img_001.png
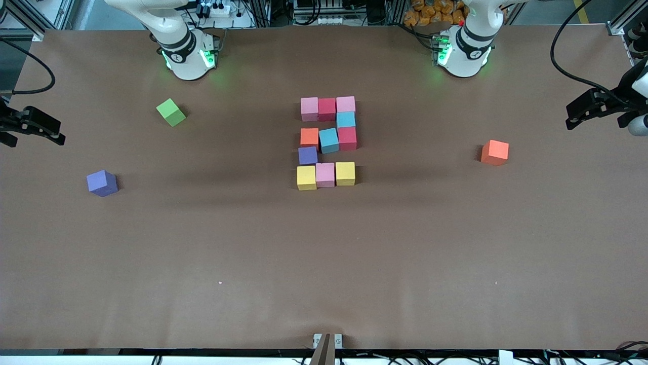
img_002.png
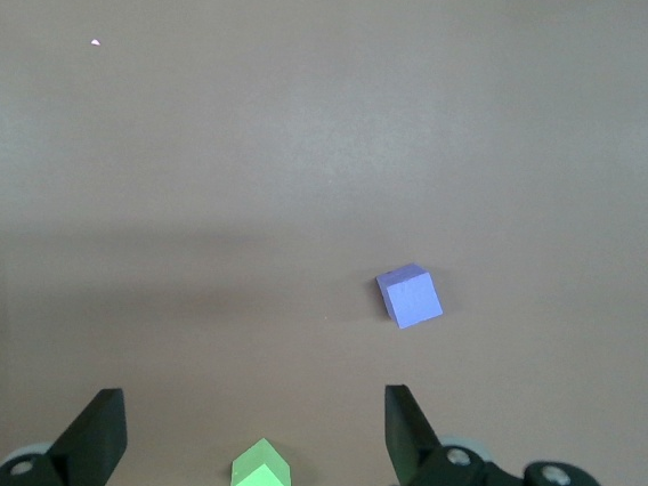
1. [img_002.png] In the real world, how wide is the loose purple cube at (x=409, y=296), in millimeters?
66 millimeters
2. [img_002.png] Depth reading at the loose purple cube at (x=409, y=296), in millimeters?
561 millimeters
